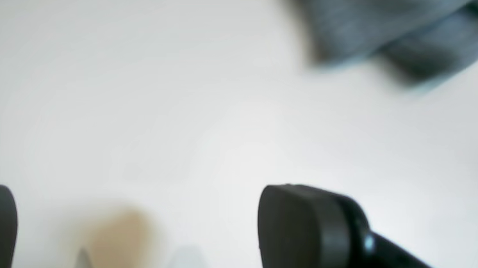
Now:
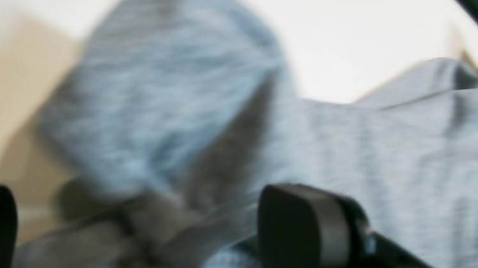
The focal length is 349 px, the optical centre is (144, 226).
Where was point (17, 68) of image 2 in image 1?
out of view
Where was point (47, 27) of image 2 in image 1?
out of view
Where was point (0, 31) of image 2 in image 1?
out of view
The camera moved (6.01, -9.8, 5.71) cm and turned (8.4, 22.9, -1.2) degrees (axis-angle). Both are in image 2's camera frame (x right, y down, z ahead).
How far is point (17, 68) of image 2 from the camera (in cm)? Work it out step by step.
In image 1: out of view, so can't triangulate
Estimated depth ≈ 15.8 cm
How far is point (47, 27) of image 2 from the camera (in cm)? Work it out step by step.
In image 1: out of view, so can't triangulate
Estimated depth ≈ 16.7 cm
